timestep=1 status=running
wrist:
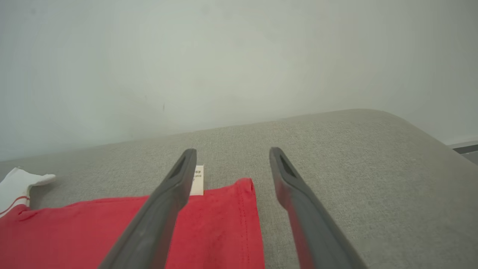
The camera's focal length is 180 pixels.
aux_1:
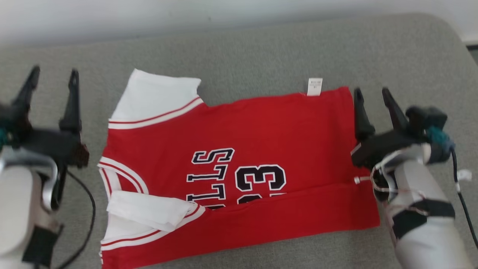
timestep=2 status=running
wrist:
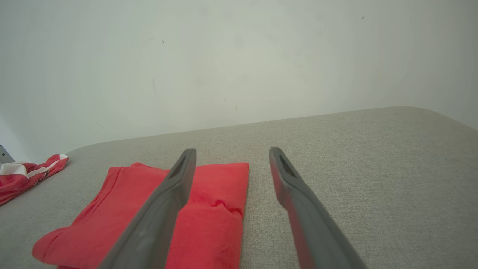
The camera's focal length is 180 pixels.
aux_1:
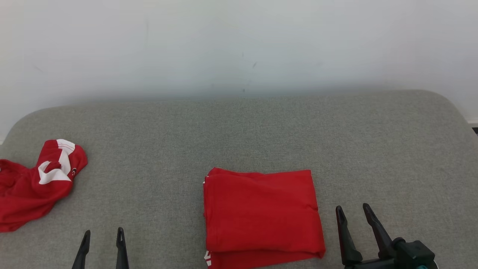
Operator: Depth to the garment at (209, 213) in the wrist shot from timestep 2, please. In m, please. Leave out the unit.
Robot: 0.195
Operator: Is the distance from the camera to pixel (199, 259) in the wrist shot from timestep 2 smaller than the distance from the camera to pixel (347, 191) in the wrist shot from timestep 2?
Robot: yes
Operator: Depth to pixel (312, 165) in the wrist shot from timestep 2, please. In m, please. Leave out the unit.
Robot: 0.269
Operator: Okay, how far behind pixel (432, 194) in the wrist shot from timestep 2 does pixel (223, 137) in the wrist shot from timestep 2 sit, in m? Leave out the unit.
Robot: 0.216
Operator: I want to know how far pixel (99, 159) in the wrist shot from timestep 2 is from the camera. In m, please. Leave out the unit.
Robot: 0.432
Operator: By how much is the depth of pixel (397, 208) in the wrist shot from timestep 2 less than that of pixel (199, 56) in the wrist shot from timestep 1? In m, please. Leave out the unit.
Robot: 0.204
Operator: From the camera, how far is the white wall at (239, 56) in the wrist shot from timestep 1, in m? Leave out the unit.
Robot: 0.396
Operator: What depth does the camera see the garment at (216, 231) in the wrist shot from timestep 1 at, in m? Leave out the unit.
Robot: 0.165
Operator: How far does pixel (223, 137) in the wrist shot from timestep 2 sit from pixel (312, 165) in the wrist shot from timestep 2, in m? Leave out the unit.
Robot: 0.208
